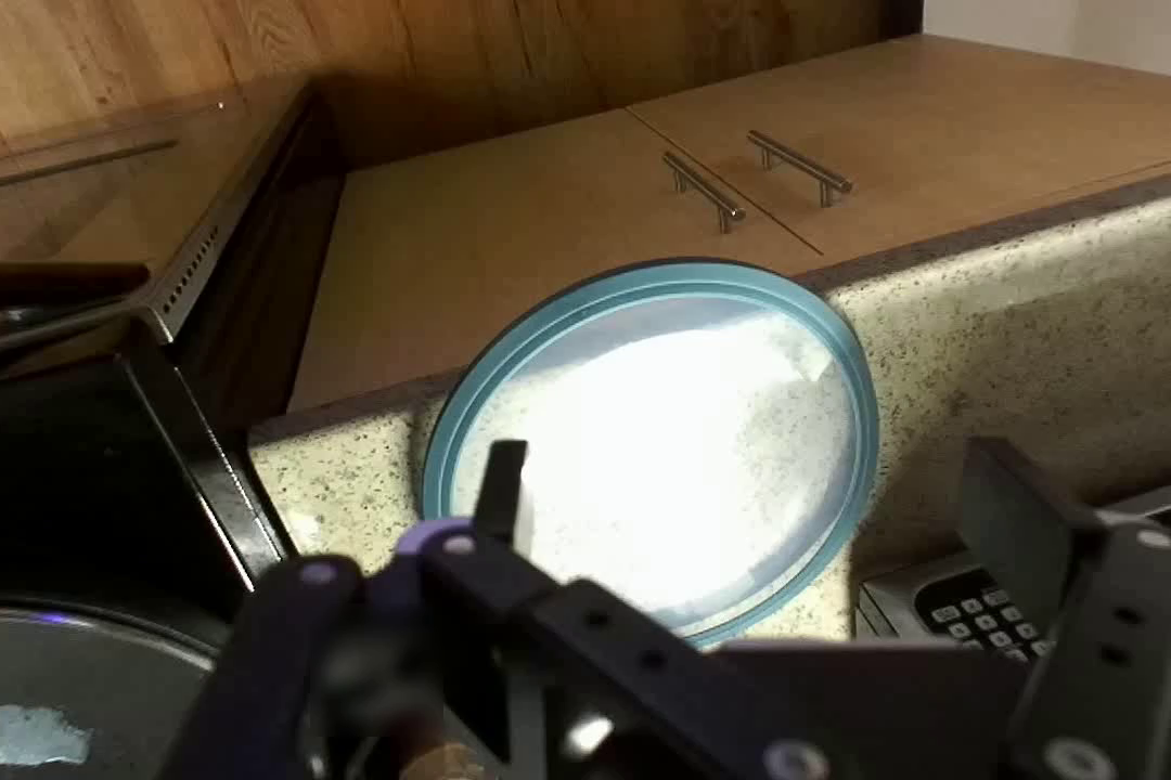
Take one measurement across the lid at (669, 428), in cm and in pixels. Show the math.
Physical span ~ 25.6 cm
Edges: (490, 346), (860, 515)
Apparent span = sqrt((860 - 490)**2 + (515 - 346)**2) = 407 px
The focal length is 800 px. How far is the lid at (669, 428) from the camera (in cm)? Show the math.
Distance from the camera = focal length * physical span / apparent span = 800 * 25.6 / 407 = 50.3 cm
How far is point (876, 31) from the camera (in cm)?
127.3
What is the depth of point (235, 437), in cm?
44.8
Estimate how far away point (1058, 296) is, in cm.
49.0
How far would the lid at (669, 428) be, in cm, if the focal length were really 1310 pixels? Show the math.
Distance from the camera = focal length * physical span / apparent span = 1310 * 25.6 / 407 = 82.4 cm
